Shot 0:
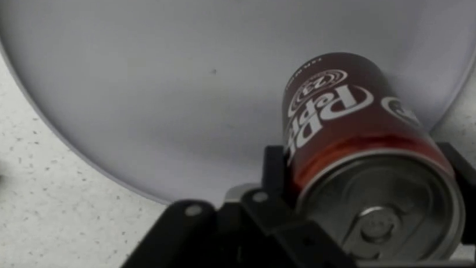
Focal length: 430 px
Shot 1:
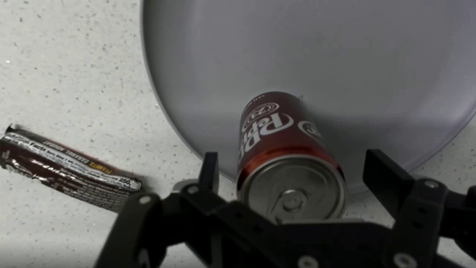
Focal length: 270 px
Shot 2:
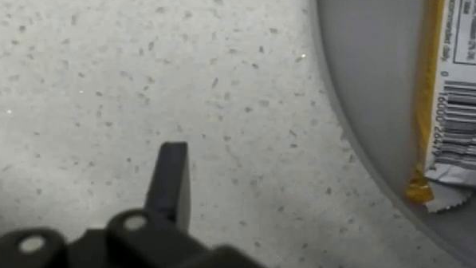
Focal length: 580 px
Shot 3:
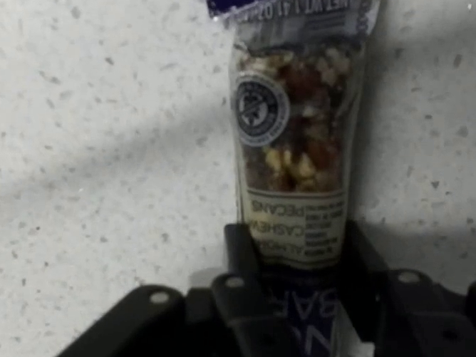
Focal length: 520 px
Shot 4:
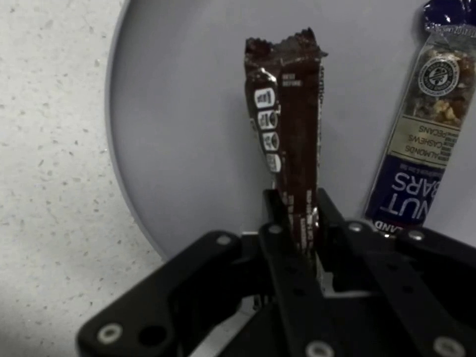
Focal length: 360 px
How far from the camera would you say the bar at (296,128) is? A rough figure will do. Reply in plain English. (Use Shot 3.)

About 6 inches.

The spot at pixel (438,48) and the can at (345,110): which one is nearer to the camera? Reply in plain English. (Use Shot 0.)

The can at (345,110), I think.

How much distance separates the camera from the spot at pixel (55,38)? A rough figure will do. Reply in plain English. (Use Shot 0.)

Roughly 10 inches.

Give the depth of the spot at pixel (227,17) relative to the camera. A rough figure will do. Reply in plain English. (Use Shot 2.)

It's about 9 inches away.

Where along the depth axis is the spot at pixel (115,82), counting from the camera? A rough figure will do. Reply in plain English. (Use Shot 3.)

It's roughly 6 inches from the lens.

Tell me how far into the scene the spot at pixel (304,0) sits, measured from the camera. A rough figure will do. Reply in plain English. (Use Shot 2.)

It's about 9 inches away.

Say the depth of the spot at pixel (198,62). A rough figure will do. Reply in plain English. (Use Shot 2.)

That's 9 inches.

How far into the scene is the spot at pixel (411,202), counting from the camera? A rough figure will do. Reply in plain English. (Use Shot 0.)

Around 5 inches.

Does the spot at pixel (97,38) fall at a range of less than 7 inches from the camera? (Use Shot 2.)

no

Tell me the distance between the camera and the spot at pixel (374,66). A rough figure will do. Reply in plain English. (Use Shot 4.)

I'd estimate 8 inches.

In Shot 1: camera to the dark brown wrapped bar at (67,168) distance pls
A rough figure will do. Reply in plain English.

About 9 inches from the camera.

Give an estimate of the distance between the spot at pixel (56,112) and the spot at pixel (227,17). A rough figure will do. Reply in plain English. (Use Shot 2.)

approx 3 inches

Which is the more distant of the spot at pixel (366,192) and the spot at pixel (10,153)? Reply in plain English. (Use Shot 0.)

the spot at pixel (10,153)

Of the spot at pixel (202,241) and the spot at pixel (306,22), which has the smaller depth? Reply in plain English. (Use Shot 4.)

The spot at pixel (202,241), I think.

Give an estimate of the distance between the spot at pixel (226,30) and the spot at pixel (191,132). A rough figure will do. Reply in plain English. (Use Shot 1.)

~3 inches

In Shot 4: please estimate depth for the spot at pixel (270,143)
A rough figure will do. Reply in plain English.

Somewhere near 5 inches.

